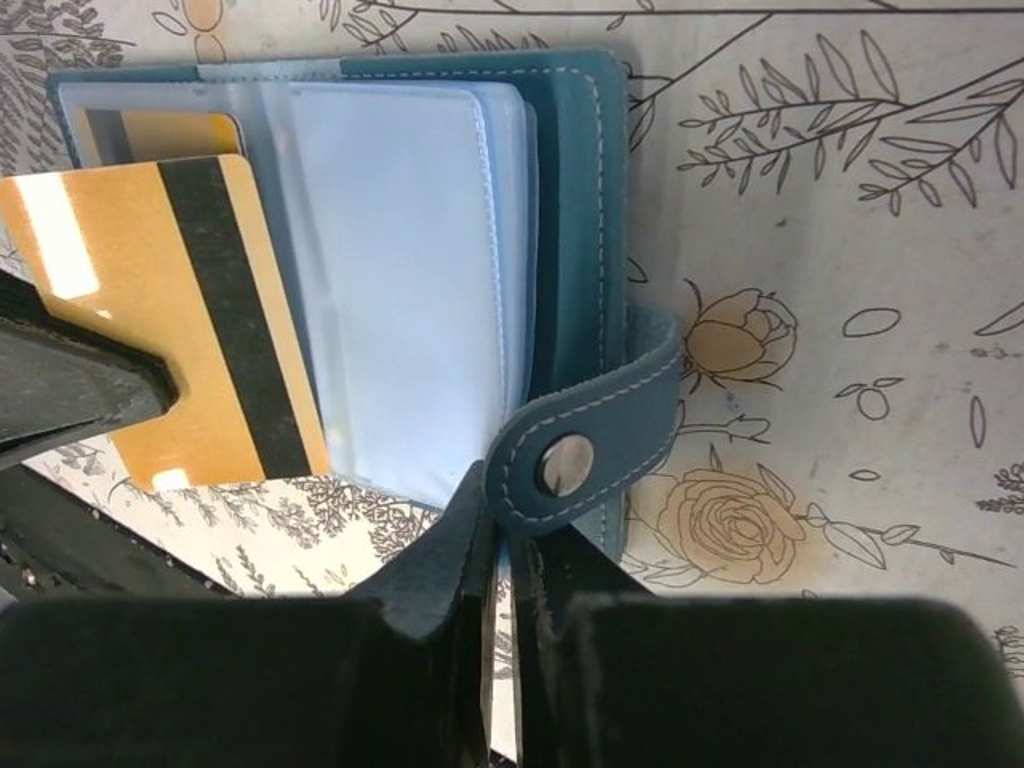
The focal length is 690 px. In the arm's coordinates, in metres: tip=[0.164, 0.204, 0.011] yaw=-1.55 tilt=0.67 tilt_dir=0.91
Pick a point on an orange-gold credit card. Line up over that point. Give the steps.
Orange-gold credit card: at (141, 239)
Spot straight below the gripper: (524, 458)
Gap right in the picture ≈ -0.080 m
Gap up in the picture ≈ 0.046 m
Picture right, in the arm's axes = (cos(yaw), sin(yaw)) = (cos(-1.55), sin(-1.55)) = (0.021, -1.000)
Picture up, in the arm's axes = (-sin(yaw), cos(yaw)) = (1.000, 0.021)
Move = gap right × picture right + gap up × picture up = -0.080 × (0.021, -1.000) + 0.046 × (1.000, 0.021) = (0.044, 0.081) m
New position = tip + move = (0.164, 0.204) + (0.044, 0.081) = (0.208, 0.285) m
Length of the move = √(0.044² + 0.081²) = 0.092 m
Lined up already (within 0.02 m)? 0.092 ≥ 0.02, so no
